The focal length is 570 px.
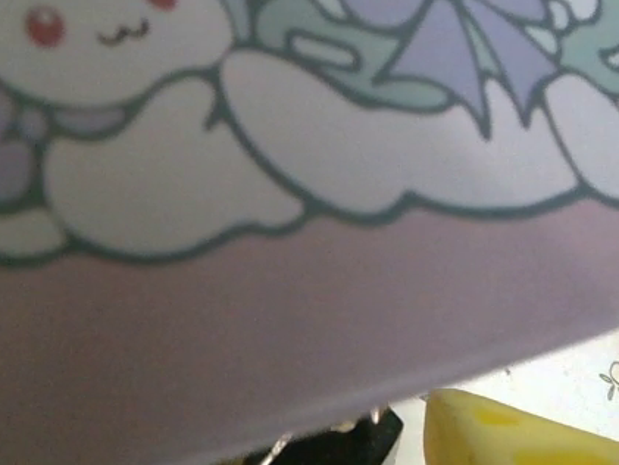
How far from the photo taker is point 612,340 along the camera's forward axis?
144 millimetres

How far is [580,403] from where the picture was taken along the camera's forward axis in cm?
13.5

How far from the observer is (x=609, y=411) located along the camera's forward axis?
5.46 inches

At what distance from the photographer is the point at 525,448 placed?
0.239 ft

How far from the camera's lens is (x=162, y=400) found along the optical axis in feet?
0.19

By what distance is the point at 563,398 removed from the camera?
5.26 inches

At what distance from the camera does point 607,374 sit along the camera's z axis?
14.1cm
